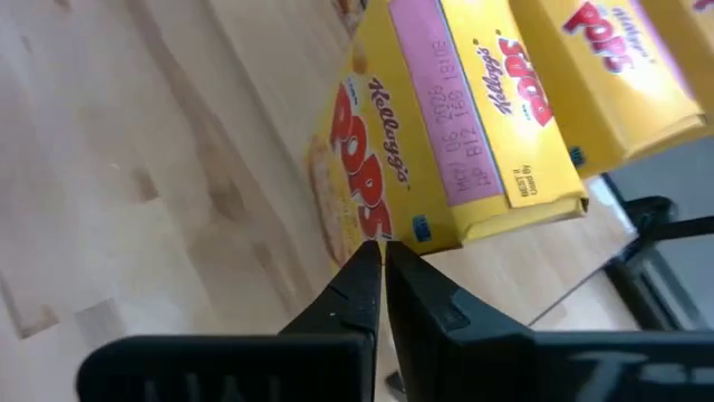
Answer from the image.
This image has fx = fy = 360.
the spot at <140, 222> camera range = 21 centimetres.
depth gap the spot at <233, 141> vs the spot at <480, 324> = 18 centimetres.
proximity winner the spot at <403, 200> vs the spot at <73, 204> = The spot at <403, 200>.
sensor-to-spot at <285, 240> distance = 23 centimetres.
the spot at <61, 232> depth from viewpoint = 20 centimetres.
